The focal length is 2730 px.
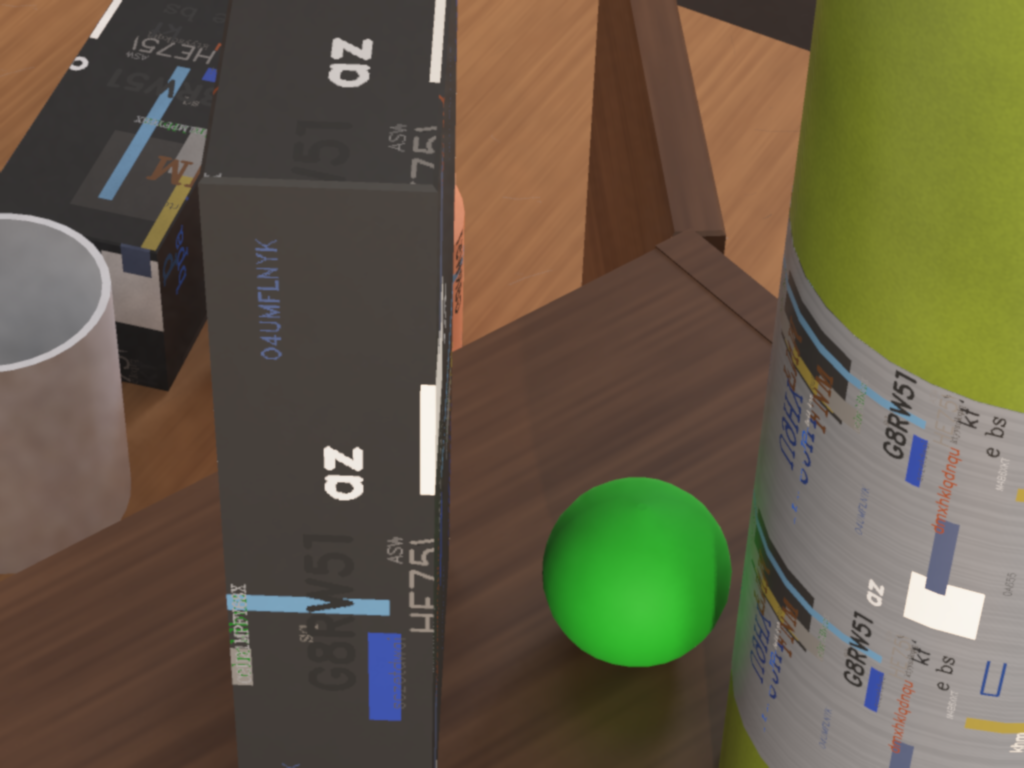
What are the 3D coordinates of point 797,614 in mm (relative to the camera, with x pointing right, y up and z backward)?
(50, -41, -481)

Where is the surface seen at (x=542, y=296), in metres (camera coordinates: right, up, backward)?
(0.012, 0.035, -1.105)

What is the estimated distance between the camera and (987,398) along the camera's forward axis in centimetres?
41.9

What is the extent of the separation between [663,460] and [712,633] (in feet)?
0.173

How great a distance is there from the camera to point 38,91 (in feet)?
3.912

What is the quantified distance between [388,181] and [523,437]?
0.221 m

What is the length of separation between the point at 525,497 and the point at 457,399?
0.035 meters

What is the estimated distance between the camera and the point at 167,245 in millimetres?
1020

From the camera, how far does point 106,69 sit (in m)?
1.087

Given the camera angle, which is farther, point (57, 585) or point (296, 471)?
point (57, 585)

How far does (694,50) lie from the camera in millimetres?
1226

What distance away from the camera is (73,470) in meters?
0.968

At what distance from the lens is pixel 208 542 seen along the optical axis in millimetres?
604

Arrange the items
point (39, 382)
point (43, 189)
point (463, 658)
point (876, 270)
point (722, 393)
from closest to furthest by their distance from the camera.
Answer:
point (876, 270), point (463, 658), point (722, 393), point (39, 382), point (43, 189)

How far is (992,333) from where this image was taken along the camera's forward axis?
41.0cm

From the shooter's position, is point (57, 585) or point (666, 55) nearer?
point (57, 585)

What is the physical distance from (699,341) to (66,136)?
1.522 ft
